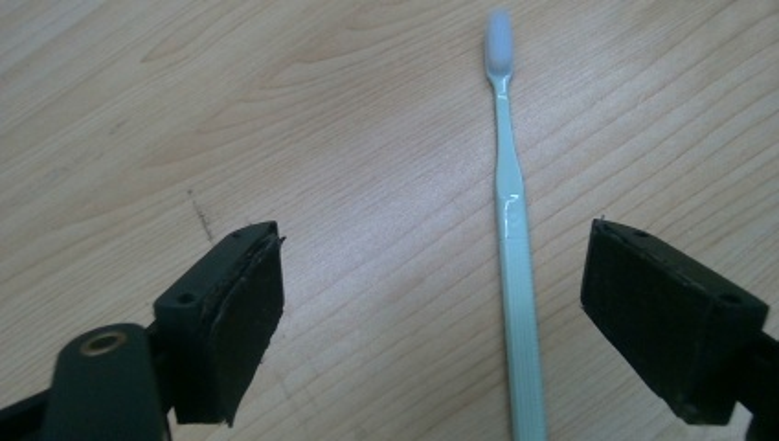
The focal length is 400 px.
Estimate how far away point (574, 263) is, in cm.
16.6
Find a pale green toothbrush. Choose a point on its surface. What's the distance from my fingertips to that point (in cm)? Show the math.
Where the fingertips would meet: pixel (425, 243), depth ≈ 11.2 cm
Pale green toothbrush: pixel (513, 239), depth ≈ 16.8 cm
Forward = object depth - fingertip depth = 16.8 - 11.2 = 5.6 cm
Right of the fingertips ≈ 4.2 cm
Down from the fingertips ≈ 0.2 cm
Distance = √(forward² + right² + down²) = √(5.6² + 4.2² + 0.2²) = 7.0 cm
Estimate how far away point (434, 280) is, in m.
0.173
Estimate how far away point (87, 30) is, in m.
0.222
